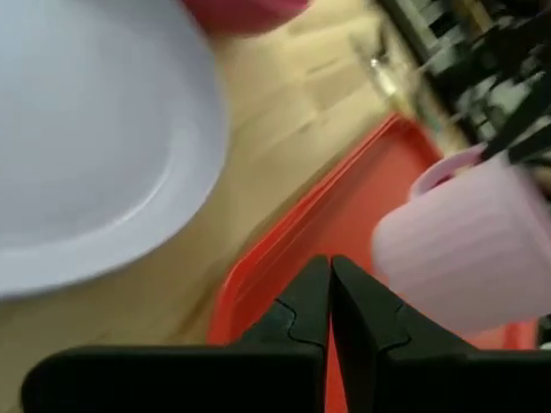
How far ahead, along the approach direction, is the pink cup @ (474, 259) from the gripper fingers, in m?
0.066 meters from the fingertips.
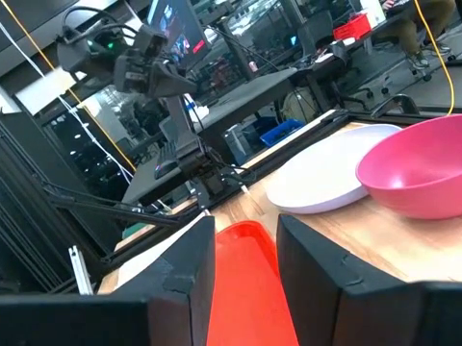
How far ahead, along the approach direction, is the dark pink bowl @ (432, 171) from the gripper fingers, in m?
0.272 meters from the fingertips.
